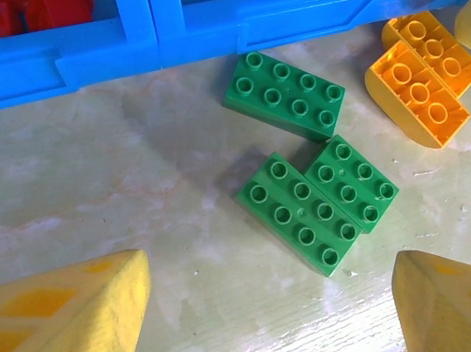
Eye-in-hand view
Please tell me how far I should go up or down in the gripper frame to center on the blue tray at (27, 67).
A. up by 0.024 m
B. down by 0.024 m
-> A
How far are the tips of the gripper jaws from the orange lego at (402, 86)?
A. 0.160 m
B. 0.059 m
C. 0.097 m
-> A
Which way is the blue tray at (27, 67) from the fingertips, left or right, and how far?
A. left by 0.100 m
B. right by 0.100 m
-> A
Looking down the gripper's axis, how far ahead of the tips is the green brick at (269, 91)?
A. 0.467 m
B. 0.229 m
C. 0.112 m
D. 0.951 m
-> C
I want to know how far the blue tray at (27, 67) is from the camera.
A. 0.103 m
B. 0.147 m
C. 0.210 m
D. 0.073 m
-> B
